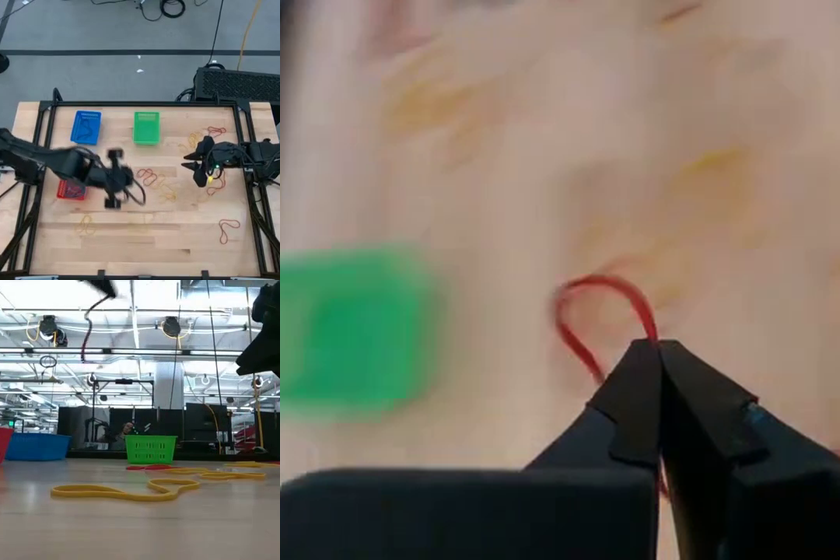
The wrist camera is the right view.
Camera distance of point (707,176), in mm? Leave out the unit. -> 348
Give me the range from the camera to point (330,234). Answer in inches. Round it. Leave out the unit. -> 18
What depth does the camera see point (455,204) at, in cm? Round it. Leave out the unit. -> 42
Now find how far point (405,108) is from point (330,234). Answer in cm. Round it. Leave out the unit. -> 13
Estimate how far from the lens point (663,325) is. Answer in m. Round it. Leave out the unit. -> 0.33
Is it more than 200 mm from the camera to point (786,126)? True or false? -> True
